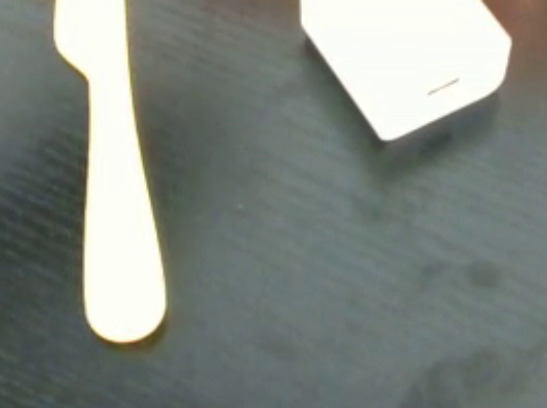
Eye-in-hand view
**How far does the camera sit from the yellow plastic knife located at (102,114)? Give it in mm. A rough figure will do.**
approximately 399 millimetres

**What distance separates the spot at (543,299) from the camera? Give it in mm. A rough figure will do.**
approximately 362 millimetres

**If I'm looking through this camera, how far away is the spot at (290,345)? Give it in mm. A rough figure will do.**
approximately 358 millimetres

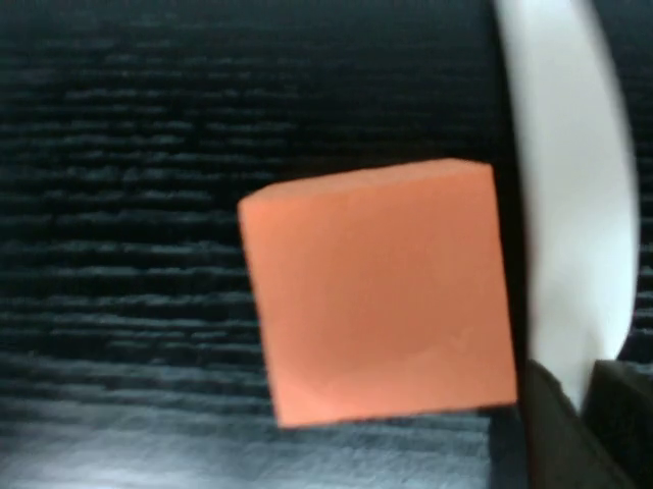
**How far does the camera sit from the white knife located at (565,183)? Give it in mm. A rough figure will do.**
approximately 121 millimetres

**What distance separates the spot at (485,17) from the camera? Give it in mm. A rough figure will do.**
approximately 120 millimetres

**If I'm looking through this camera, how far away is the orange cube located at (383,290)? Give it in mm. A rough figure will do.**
approximately 89 millimetres

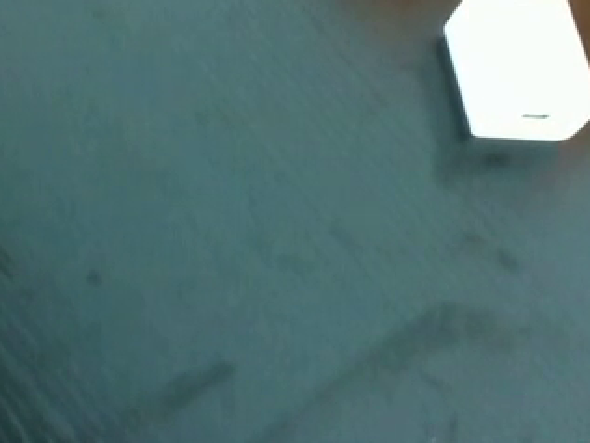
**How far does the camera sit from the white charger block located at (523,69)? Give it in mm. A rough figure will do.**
approximately 445 millimetres

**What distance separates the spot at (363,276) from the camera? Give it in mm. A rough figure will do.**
approximately 402 millimetres

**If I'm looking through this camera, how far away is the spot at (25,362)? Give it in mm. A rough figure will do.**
approximately 342 millimetres

